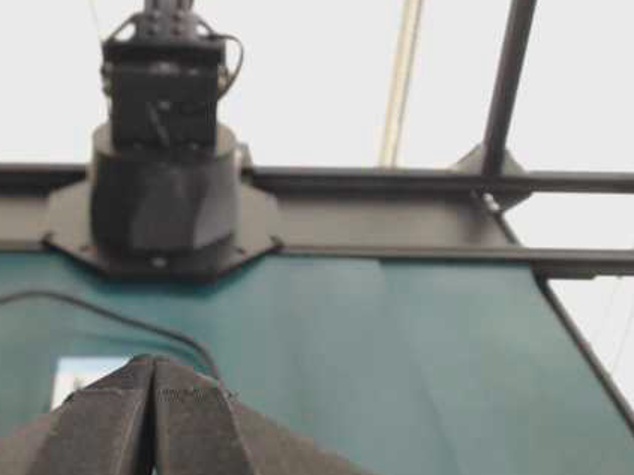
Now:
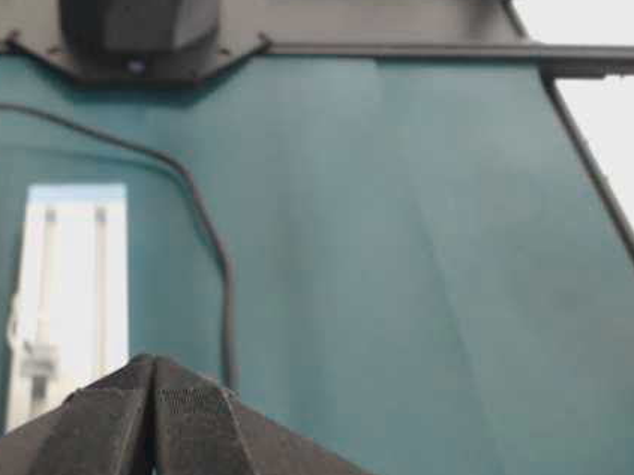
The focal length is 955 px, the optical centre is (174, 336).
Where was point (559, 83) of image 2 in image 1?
[552, 282]
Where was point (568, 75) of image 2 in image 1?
[561, 276]
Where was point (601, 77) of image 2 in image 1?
[592, 277]
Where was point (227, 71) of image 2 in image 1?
[242, 267]
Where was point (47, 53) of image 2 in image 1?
[78, 250]
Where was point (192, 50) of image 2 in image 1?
[210, 248]
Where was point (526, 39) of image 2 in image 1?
[519, 245]
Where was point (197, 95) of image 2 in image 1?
[214, 288]
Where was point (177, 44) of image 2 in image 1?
[196, 243]
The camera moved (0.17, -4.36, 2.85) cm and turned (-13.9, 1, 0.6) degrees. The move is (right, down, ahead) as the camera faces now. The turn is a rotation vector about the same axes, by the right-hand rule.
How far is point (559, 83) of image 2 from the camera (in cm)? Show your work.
Match in image 1: (552, 282)
Lens distortion: small
Without the rotation = (552, 282) rotated by (13.9, -1, -0.6) degrees = (547, 39)
Shift in y = 39 - 83 = -44 px
Pixels from centre = 39 - 336 = -297 px
Depth = (focal length * move down - pixels from centre * move ahead) / shift = (955 * (-4.36) - (-297) * 2.85) / (-44) = (-4163.8 - (-846.45)) / (-44) = -3317.35 / (-44) = 75.4 cm
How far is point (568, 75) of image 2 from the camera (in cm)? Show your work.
Match in image 1: (561, 276)
Lens distortion: small
Without the rotation = (561, 276) rotated by (13.9, -1, -0.6) degrees = (557, 32)
Shift in y = 32 - 75 = -43 px
Pixels from centre = 32 - 336 = -304 px
Depth = (focal length * move down - pixels from centre * move ahead) / shift = (955 * (-4.36) - (-304) * 2.85) / (-43) = (-4163.8 - (-866.4)) / (-43) = -3297.4 / (-43) = 76.7 cm
